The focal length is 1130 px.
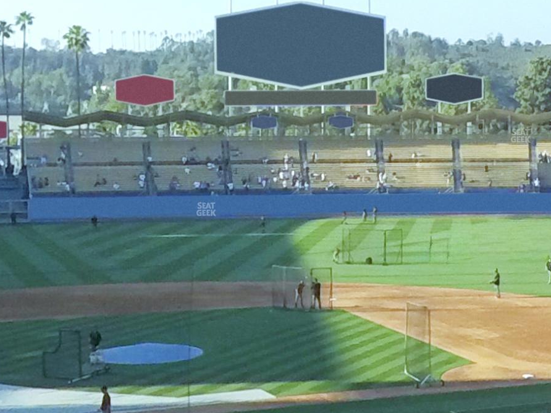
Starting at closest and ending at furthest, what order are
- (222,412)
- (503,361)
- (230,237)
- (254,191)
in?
(222,412)
(503,361)
(230,237)
(254,191)

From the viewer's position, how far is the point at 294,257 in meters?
53.1

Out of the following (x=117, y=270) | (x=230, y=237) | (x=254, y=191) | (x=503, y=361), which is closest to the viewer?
(x=503, y=361)

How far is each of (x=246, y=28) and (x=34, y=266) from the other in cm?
1561

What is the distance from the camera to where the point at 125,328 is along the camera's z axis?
3623cm

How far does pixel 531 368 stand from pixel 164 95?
177 feet

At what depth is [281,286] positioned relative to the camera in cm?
4127

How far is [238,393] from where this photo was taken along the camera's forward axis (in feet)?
89.8

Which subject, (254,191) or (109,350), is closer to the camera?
(109,350)

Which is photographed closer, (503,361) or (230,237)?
(503,361)

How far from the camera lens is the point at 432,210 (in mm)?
75170

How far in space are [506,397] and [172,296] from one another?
738 inches

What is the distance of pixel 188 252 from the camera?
184 feet

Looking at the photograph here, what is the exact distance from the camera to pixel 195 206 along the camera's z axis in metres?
73.9

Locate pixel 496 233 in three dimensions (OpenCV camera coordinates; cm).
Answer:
(1218, 151, 6197)

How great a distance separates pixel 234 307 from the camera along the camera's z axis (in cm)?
3987

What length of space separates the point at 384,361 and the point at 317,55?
2829 cm

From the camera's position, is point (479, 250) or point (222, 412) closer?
point (222, 412)

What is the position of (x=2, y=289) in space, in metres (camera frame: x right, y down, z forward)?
(-10.60, 3.20, 45.21)

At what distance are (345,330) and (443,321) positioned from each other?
3768mm

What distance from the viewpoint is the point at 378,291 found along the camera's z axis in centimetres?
4306

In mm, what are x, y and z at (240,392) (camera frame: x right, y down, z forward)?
(-812, 4446, 27442)

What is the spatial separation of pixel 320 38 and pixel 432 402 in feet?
108
